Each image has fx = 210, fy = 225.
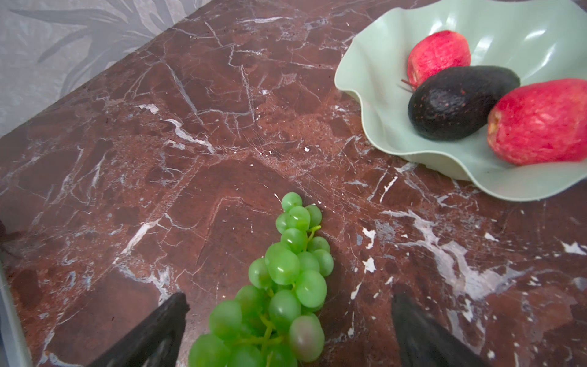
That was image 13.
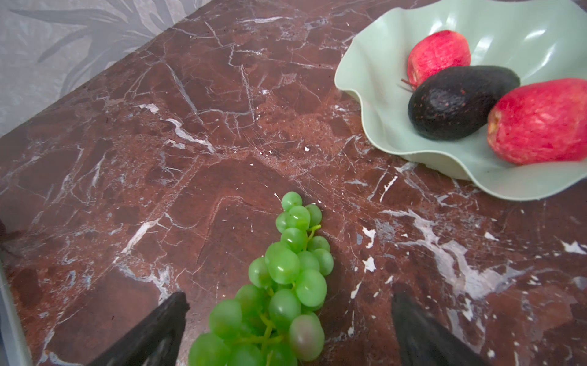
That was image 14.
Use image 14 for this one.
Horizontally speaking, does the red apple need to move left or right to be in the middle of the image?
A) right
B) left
B
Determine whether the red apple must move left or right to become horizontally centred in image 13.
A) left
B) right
A
